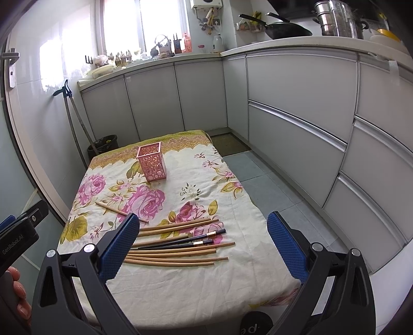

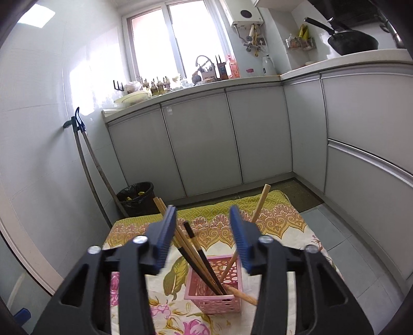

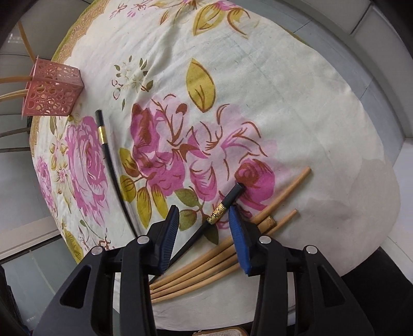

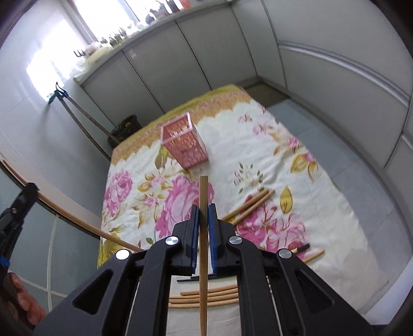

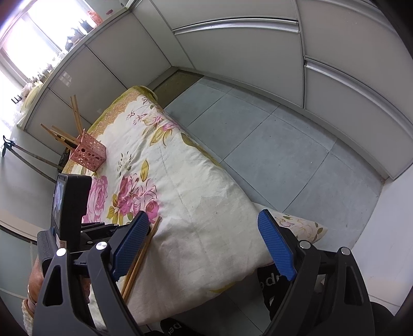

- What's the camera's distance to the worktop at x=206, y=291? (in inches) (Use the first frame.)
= 8.6
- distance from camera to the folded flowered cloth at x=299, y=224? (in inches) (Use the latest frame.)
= 7.4
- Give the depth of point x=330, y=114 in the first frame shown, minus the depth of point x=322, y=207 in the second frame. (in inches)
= -12.4
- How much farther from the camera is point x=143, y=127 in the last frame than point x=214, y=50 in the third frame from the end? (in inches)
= 10.9
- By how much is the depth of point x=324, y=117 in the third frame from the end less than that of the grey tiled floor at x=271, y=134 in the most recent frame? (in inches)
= 19.3
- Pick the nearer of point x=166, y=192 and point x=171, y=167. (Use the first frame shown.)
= point x=166, y=192
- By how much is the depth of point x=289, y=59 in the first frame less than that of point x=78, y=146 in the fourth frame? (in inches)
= 7.1
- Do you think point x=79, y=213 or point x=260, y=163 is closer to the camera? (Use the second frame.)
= point x=79, y=213
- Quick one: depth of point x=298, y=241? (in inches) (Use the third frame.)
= 4.2
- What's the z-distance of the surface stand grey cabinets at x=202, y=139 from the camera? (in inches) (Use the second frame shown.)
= 38.1
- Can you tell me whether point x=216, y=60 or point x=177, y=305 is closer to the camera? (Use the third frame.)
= point x=216, y=60
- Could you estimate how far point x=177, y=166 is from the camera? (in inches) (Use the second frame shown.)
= 40.3
